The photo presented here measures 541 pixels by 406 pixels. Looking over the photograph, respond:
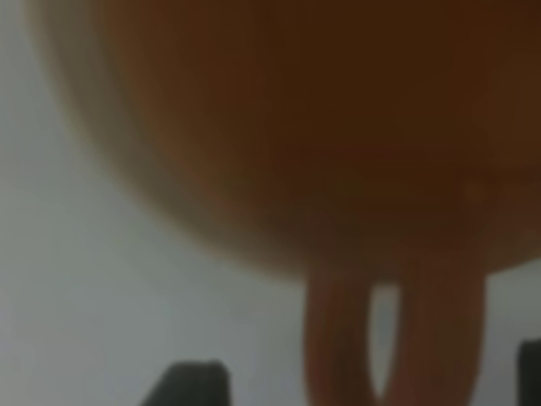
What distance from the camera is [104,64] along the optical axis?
175 millimetres

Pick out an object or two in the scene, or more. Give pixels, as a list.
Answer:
- loop handle (398,379)

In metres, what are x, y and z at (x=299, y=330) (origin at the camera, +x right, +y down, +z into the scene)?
(0.005, 0.022, 0.189)

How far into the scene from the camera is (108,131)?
178 millimetres

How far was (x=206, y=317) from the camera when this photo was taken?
0.185 metres

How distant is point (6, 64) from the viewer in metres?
0.173

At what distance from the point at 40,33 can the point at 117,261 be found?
0.038 metres

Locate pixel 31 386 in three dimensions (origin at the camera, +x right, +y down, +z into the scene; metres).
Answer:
(-0.038, 0.029, 0.180)

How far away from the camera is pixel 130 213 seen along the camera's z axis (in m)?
0.180

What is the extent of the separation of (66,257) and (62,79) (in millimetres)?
28

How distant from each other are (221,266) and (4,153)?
3.9cm

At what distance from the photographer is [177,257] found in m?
0.183

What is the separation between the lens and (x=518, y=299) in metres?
0.197

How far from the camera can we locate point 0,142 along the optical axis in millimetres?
175

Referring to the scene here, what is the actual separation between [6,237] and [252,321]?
42 mm
